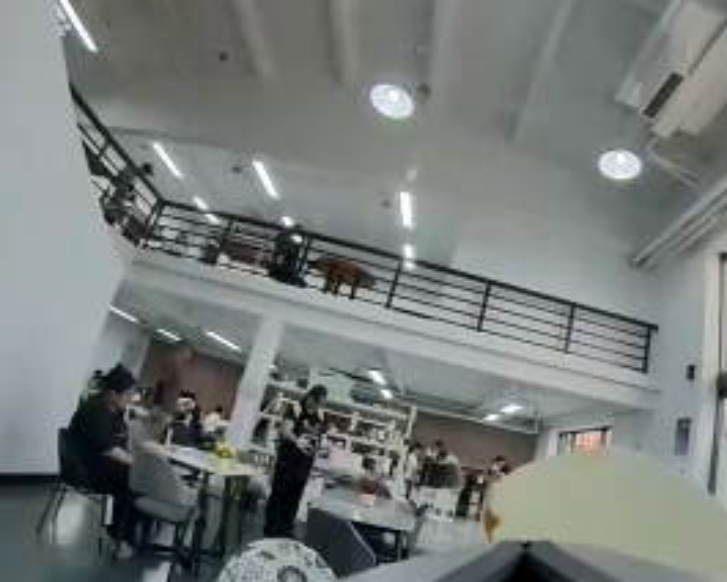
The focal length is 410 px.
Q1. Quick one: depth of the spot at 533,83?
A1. 467 cm

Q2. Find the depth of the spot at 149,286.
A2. 581 cm

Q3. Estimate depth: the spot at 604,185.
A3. 550 cm

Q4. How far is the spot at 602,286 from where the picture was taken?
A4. 528 cm

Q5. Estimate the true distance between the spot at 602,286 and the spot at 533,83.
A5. 298 cm

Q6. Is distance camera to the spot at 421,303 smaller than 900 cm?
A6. yes

